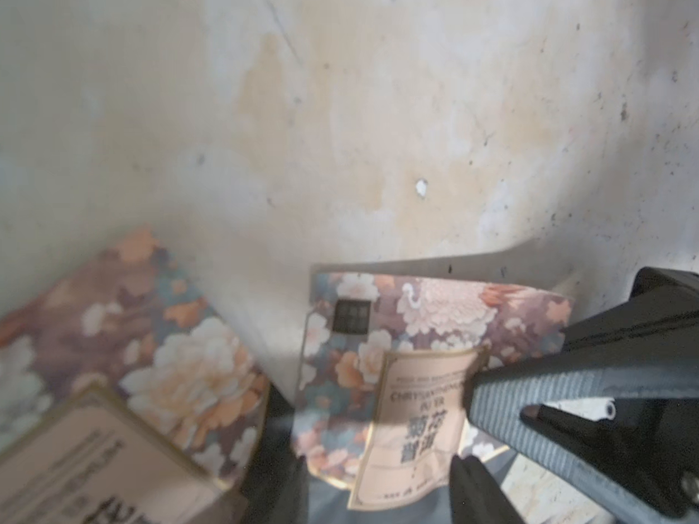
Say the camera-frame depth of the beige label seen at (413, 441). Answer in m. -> Estimated at 0.110 meters.
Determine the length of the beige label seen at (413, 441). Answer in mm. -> Roughly 50 millimeters at its longest.
